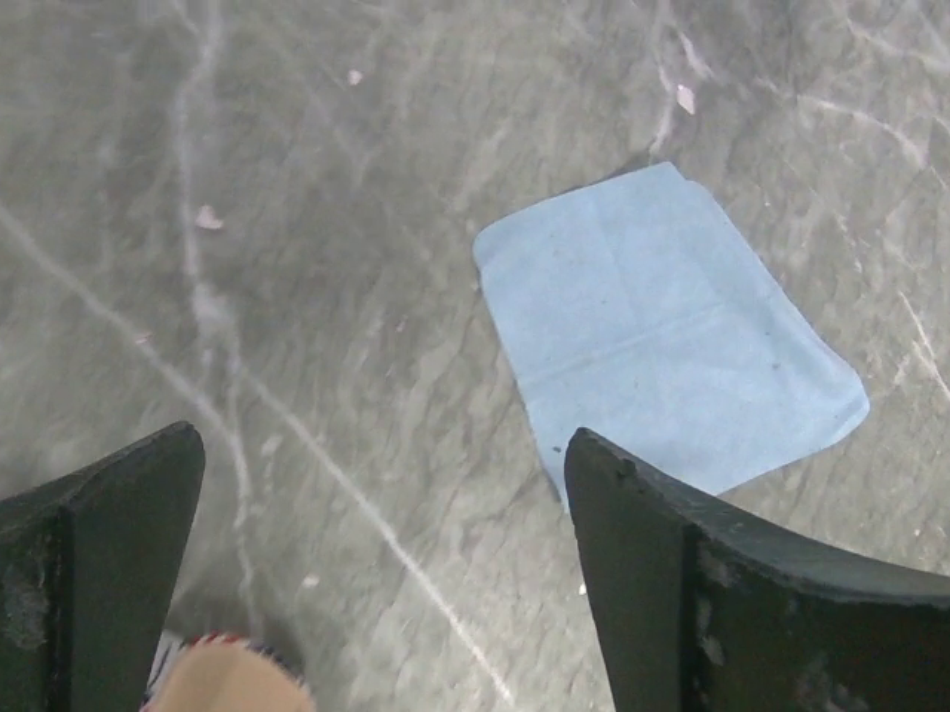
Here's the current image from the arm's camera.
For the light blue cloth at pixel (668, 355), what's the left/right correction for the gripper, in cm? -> Estimate: 11.1 cm to the right.
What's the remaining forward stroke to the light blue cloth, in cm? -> 8.5 cm or so.
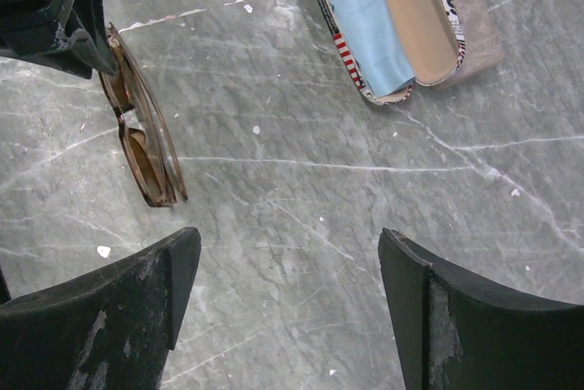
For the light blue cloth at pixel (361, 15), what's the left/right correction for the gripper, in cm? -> Estimate: 5.8 cm to the right.
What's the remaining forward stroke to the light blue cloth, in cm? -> 24.6 cm or so.
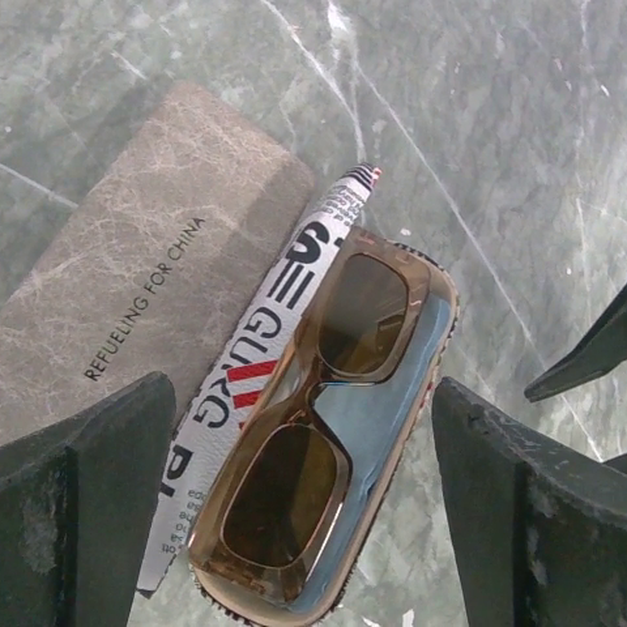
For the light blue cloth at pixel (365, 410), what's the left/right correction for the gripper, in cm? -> Estimate: 2.2 cm to the right.
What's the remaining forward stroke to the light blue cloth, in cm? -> 3.2 cm or so.
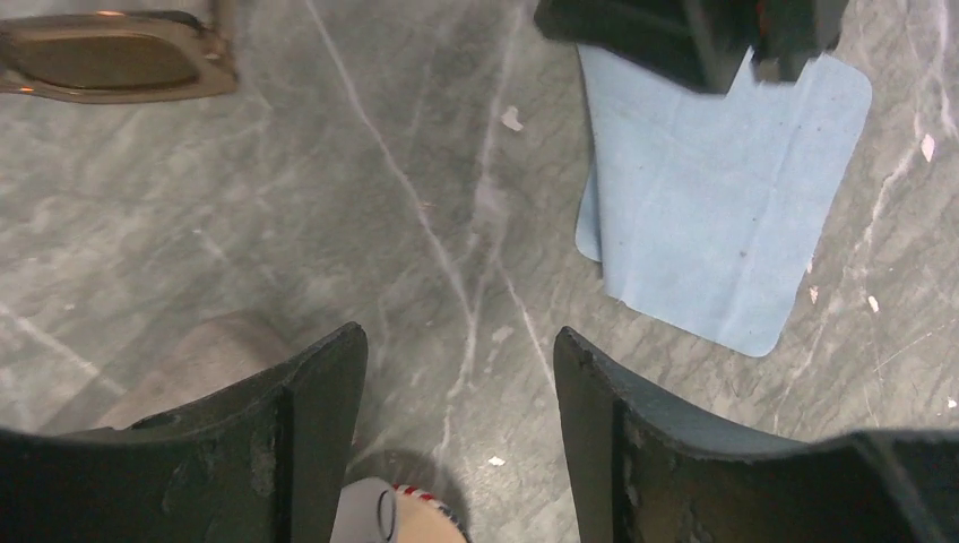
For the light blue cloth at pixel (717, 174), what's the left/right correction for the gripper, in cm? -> Estimate: 10.8 cm to the right.
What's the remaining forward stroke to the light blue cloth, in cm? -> 8.6 cm or so.
